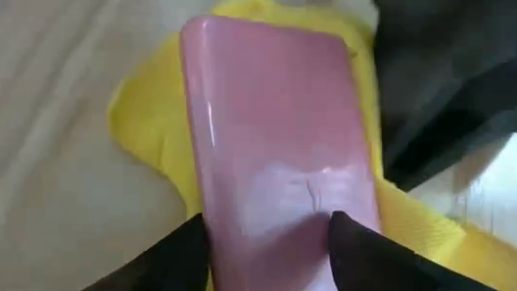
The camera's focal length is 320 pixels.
Hand cam up/down from the tool axis for the yellow cloth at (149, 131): up
end effector move to the pink-cased phone (L/R, U/D, F/B) (centimeters; use signs: + is right and up and forward): [0, 2, 0]
the yellow cloth offset from fingertips along pointing direction (centimeters): 2
